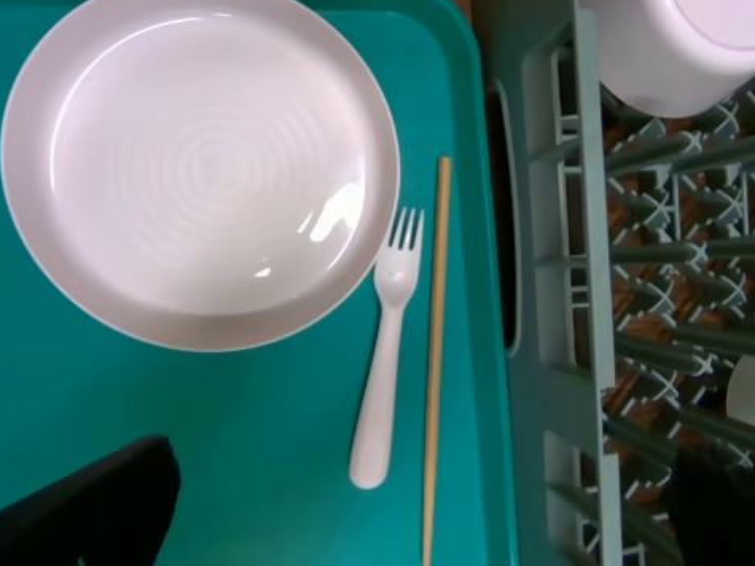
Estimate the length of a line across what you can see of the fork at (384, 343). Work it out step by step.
Physical size ≈ 15.9 cm
Opposite edges: (362, 488), (406, 209)
Apparent size = sqrt((406 - 362)^2 + (488 - 209)^2) = 282 px
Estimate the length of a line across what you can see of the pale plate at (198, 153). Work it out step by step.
Physical size ≈ 18.6 cm
Opposite edges: (2, 171), (399, 171)
Apparent size = 399 - 2 = 397 px
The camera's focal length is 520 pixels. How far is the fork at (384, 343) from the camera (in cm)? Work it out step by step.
Depth = focal length * physical size / apparent size = 520 * 15.9 / 282 = 29.3 cm
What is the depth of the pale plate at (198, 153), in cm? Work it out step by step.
Depth = focal length * physical size / apparent size = 520 * 18.6 / 397 = 24.4 cm
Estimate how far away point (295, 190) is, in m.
0.281
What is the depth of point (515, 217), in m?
0.277
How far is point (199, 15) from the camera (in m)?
0.262
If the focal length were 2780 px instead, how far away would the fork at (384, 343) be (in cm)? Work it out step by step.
Depth = focal length * physical size / apparent size = 2780 * 15.9 / 282 = 156.7 cm
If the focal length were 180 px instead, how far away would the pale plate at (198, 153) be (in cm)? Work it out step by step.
Depth = focal length * physical size / apparent size = 180 * 18.6 / 397 = 8.4 cm
